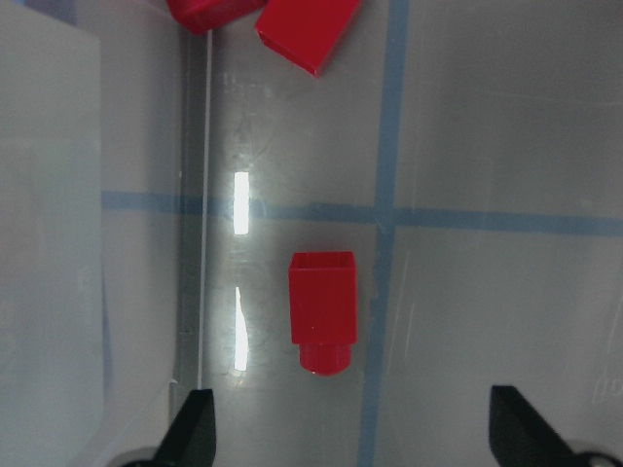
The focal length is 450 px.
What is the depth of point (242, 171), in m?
0.229
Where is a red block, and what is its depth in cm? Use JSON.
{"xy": [323, 311], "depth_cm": 20.5}
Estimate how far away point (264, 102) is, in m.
0.222
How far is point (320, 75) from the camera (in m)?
0.219
